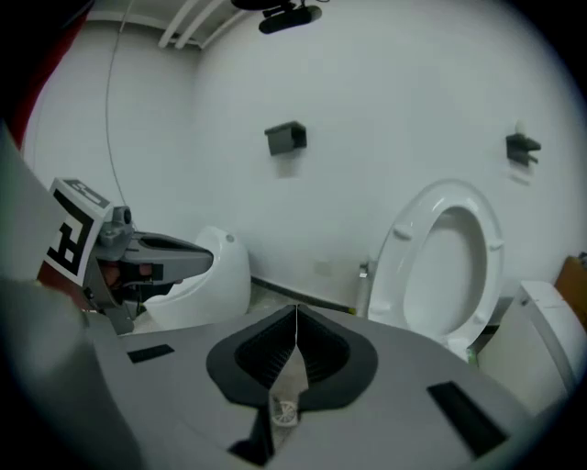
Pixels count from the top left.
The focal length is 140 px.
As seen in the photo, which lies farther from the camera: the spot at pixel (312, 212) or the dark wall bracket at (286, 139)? The spot at pixel (312, 212).
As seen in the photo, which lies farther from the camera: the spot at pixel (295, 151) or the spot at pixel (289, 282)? The spot at pixel (289, 282).
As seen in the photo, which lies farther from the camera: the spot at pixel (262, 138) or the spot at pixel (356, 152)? The spot at pixel (262, 138).
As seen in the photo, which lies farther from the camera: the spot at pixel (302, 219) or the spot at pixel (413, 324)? The spot at pixel (302, 219).
